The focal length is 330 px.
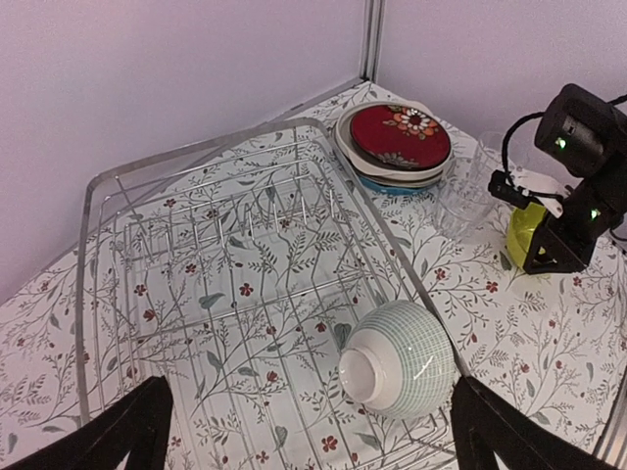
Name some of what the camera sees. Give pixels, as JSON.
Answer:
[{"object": "clear glass", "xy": [470, 190]}, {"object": "dish rack", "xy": [196, 157]}]

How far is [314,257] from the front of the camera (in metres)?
0.42

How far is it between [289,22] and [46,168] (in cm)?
44.2

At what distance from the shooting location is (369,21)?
615mm

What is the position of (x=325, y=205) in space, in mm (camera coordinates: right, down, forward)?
(22, -36, 471)

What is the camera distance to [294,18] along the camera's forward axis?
0.49m

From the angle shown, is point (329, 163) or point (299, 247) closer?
point (299, 247)

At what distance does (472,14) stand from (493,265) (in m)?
0.45

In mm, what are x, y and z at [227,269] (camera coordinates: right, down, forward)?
(-103, 49, 408)

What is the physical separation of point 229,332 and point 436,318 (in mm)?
225

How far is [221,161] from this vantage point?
0.53m

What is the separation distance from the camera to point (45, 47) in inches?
10.15

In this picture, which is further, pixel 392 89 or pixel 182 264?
pixel 392 89

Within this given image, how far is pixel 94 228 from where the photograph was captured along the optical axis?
1.461 ft

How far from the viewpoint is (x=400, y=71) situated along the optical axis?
0.67 meters

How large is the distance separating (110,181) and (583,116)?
1.897 feet

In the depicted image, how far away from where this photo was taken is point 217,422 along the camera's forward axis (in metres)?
0.30

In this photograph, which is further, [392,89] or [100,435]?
[392,89]
